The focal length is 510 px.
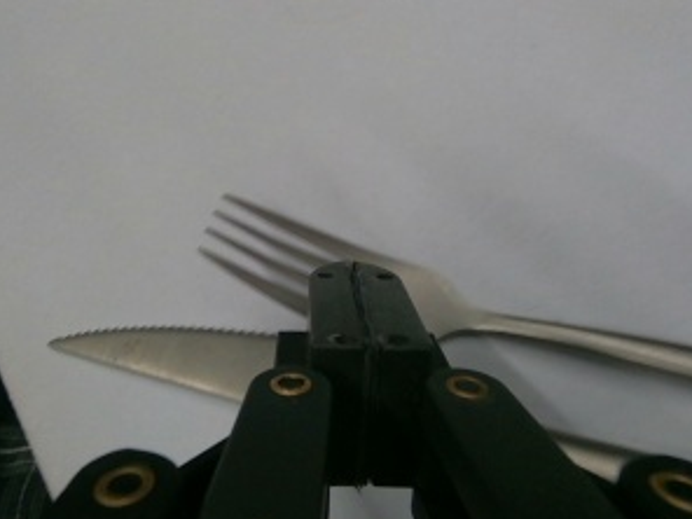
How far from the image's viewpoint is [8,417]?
219 mm

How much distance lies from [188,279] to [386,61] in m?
0.10

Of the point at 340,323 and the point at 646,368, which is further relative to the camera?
the point at 646,368

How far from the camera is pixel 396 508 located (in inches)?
4.17

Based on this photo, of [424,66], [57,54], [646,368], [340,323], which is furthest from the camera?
[57,54]

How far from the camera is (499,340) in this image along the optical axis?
12.0cm

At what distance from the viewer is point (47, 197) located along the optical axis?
0.17 metres

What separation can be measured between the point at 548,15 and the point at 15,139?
0.646 feet

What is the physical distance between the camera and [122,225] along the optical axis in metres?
0.16

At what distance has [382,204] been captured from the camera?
0.14 m

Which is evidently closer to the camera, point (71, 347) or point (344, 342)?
point (344, 342)

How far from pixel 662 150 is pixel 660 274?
1.41 inches

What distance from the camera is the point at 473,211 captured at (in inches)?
5.48

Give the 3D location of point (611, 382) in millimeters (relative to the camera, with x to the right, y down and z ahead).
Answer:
(55, 26, 112)

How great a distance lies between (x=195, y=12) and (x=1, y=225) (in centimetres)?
11.2

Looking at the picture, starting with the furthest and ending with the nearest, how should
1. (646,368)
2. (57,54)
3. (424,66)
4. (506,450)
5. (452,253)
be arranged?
(57,54), (424,66), (452,253), (646,368), (506,450)

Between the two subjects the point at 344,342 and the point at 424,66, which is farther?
the point at 424,66

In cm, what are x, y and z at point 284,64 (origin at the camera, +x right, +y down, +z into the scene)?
(-2.2, -6.9, 17.9)

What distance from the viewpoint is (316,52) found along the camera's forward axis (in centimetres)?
17.9

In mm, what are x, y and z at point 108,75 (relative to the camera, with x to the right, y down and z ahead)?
(-95, -73, 195)

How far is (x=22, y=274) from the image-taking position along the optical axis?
0.16 m

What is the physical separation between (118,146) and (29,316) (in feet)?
0.22

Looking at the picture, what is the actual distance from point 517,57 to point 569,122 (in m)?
0.03
